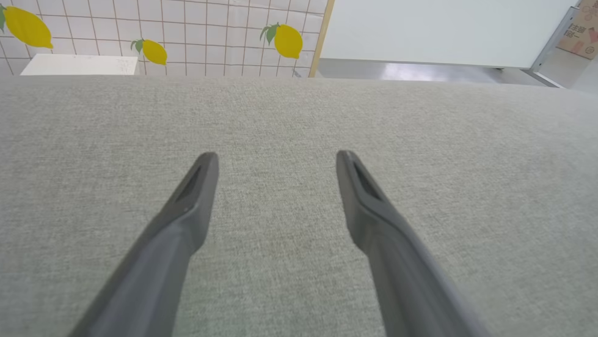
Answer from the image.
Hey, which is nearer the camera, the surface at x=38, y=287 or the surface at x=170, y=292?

the surface at x=170, y=292

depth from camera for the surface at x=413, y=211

around 178 millimetres

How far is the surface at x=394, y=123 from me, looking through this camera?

around 252 millimetres

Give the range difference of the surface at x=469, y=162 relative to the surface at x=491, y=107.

around -97 millimetres

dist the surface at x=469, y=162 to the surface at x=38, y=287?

around 259 millimetres

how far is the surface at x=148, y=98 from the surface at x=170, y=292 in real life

around 188 millimetres

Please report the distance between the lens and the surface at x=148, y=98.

around 213 millimetres

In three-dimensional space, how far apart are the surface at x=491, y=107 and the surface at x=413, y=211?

around 220 millimetres

